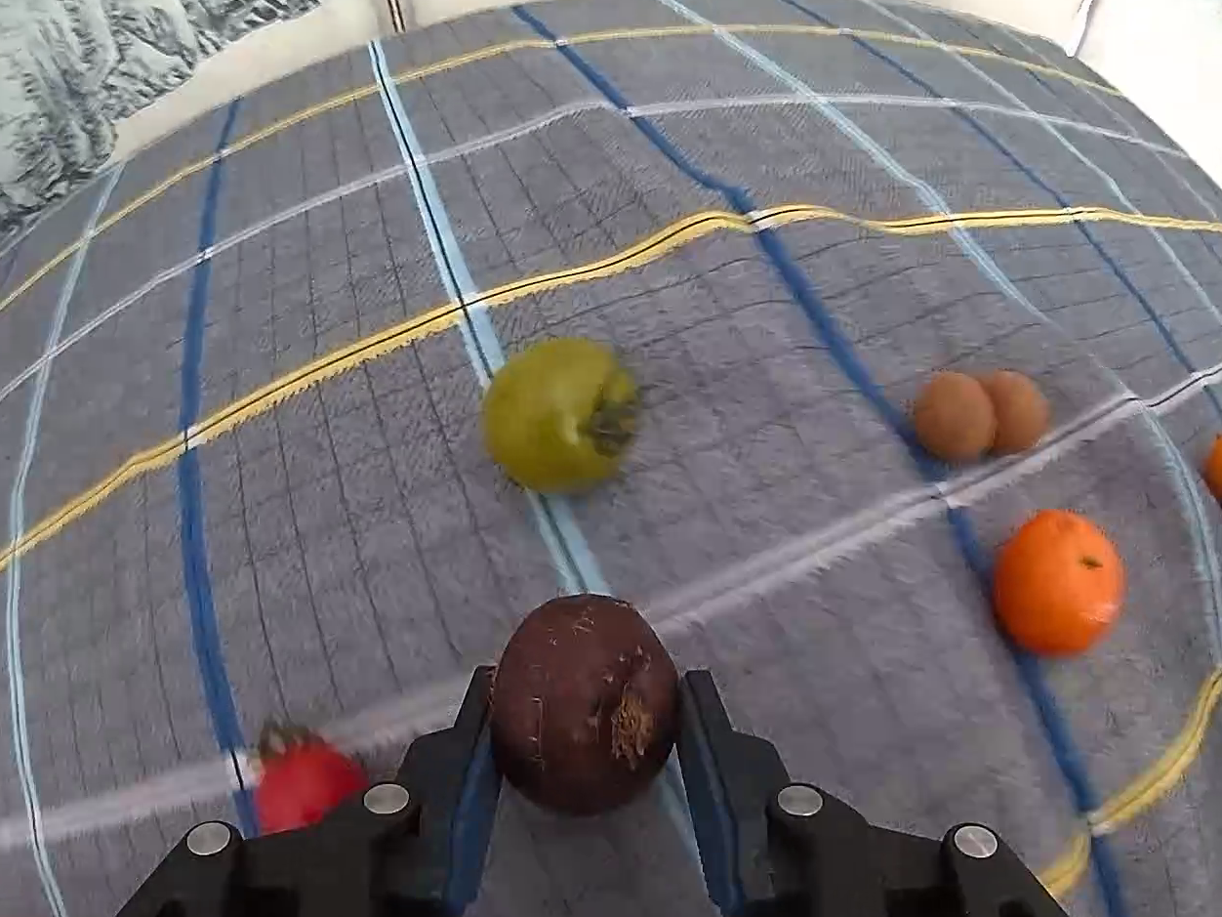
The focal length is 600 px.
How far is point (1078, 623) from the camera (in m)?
0.110
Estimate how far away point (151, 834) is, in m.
0.121
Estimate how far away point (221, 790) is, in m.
0.127
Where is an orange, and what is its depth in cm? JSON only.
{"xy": [1056, 570], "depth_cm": 11.4}
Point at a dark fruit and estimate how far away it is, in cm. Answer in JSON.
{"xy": [585, 694], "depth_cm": 9.3}
